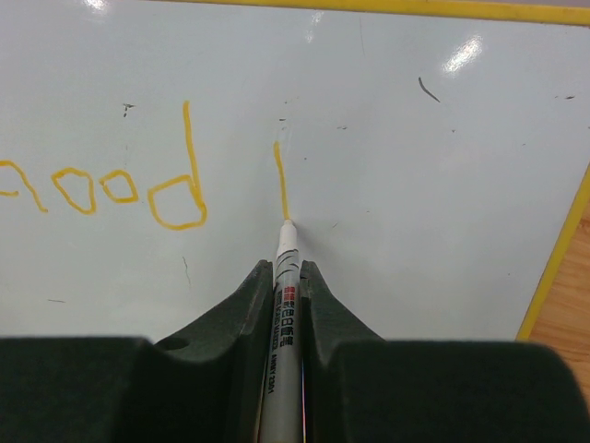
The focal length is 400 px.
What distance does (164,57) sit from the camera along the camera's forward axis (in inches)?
6.75

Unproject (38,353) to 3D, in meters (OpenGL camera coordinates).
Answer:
(-0.022, -0.011, -0.034)

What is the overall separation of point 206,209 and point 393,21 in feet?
0.397

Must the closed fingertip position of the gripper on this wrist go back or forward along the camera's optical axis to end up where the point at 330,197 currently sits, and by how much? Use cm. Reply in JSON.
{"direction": "forward", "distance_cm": 4.3}

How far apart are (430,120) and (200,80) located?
10.2 cm

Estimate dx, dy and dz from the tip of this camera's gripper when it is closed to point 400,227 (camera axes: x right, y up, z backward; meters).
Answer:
(0.055, 0.016, -0.045)

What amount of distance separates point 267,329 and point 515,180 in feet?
0.446

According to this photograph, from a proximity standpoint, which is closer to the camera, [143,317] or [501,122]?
[501,122]

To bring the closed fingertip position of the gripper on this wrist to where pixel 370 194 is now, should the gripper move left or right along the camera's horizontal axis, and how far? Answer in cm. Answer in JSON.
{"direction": "right", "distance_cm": 3.8}

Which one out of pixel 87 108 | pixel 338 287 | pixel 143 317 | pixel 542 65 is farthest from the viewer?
pixel 143 317

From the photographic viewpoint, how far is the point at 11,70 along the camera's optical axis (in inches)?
7.16

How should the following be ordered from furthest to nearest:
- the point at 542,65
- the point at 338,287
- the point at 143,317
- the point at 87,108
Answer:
the point at 143,317 > the point at 338,287 > the point at 87,108 > the point at 542,65

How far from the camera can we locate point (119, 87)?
180 mm

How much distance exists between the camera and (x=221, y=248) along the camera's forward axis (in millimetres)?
213

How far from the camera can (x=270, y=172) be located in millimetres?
190

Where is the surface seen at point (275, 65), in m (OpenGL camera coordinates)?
(-0.008, 0.066, -0.168)

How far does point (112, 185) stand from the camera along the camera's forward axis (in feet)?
0.664

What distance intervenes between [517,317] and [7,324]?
306 millimetres

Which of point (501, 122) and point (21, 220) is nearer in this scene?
point (501, 122)

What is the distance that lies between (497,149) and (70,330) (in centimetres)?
26.5

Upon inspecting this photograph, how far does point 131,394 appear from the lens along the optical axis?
0.035 meters

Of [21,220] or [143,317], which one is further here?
[143,317]

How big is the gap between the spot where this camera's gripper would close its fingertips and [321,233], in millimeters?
56

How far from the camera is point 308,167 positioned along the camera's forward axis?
0.612 ft

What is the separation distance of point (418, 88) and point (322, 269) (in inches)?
3.98

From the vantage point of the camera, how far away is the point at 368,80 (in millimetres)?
166

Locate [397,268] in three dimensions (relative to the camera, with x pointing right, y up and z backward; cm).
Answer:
(5.4, -2.4, -20.5)
